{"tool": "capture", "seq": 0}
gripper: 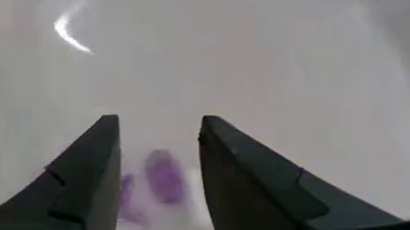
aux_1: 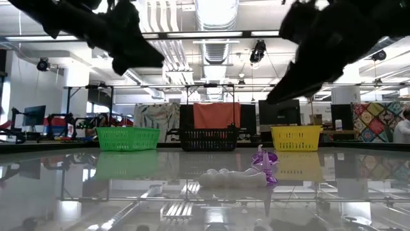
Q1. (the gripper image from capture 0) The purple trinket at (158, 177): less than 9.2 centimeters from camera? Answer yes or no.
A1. No.

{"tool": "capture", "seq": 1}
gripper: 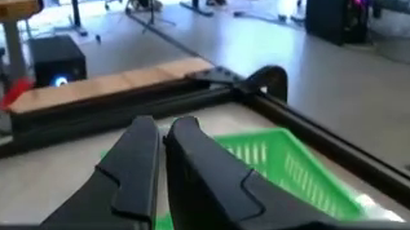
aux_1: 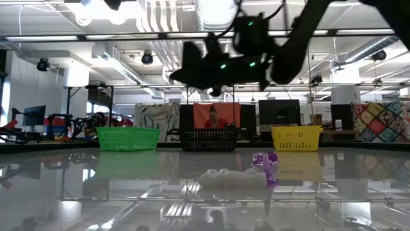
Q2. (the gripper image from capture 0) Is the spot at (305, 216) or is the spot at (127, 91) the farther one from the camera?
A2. spot at (127, 91)

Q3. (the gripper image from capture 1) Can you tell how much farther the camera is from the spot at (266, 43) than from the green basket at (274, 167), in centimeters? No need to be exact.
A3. 310

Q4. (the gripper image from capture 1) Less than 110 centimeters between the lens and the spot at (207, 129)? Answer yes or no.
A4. Yes.

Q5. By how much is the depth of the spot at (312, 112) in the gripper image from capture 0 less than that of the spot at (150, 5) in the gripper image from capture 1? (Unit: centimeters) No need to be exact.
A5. 392

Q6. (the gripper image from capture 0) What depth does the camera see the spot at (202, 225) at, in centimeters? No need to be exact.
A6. 18

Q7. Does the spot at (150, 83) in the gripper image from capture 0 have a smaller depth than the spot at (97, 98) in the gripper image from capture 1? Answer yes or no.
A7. Yes.

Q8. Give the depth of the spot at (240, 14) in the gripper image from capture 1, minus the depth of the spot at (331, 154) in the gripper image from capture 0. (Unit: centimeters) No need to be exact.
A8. 401

